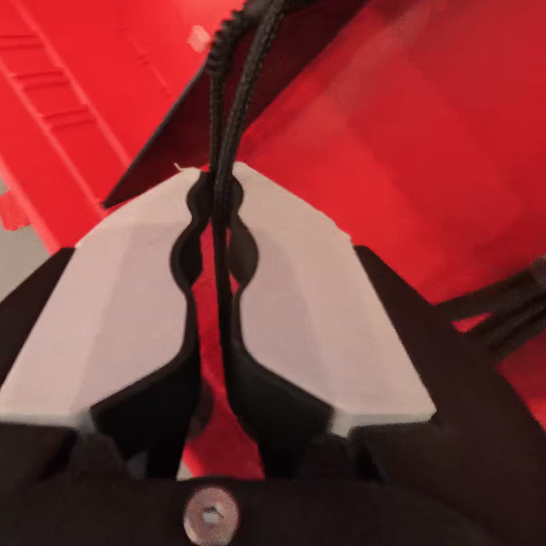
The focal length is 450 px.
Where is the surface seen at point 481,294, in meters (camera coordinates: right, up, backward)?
(0.067, -0.005, -0.162)

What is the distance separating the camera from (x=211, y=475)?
0.581 feet

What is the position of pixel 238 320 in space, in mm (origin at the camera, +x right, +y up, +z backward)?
(-7, -7, -79)

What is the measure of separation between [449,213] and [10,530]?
0.172 meters

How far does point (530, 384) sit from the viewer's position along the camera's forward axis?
15.5cm

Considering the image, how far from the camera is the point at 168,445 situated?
0.454 feet

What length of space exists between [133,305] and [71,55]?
17.7 cm

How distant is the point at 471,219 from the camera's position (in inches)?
7.08

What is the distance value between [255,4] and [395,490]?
0.097m

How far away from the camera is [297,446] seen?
0.247 ft

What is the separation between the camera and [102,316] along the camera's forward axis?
3.02 inches

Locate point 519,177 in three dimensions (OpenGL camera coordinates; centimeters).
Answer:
(8.3, 3.5, -16.5)

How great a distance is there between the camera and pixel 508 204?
17.1 centimetres

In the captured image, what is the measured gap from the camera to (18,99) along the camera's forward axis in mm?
173

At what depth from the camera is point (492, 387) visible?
75mm
